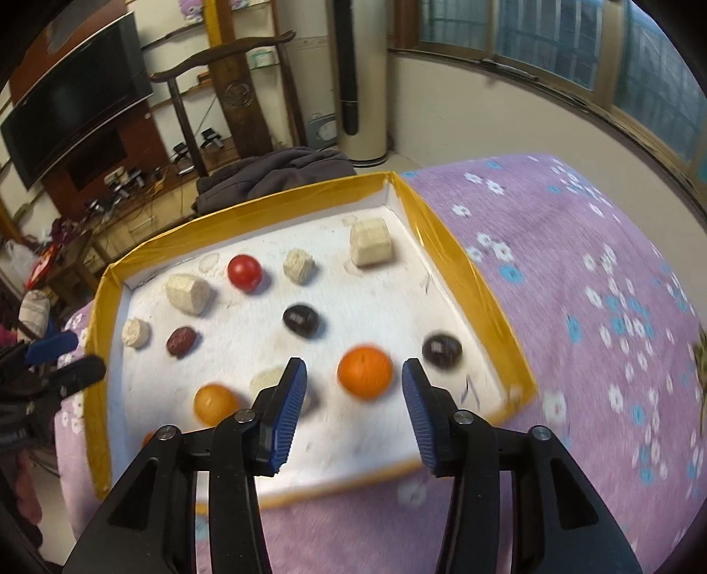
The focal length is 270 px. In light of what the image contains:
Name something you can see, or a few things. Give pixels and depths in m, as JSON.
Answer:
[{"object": "red tomato", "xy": [244, 273], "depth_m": 0.201}, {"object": "purple flowered cloth", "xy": [575, 287], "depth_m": 0.210}, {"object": "orange", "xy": [365, 372], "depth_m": 0.152}]

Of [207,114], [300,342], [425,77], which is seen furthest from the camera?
[207,114]

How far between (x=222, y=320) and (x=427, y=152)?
178.3 centimetres

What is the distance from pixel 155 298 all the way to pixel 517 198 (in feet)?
1.432

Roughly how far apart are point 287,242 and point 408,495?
0.229 metres

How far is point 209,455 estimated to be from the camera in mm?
60

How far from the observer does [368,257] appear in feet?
0.701

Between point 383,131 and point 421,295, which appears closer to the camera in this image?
point 421,295

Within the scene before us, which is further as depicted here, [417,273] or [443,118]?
[443,118]

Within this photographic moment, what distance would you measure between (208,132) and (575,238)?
1976 millimetres

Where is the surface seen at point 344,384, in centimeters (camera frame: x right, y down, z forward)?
(-0.4, 5.5, 15.8)

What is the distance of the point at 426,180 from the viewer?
305 mm

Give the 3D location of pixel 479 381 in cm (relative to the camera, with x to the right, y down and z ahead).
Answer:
(9.0, 6.1, 16.9)

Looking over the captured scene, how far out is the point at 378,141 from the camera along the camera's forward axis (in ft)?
5.499

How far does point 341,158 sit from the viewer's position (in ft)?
2.552

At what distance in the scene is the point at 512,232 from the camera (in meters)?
0.257

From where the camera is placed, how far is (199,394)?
147 millimetres

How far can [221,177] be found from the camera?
0.680 m
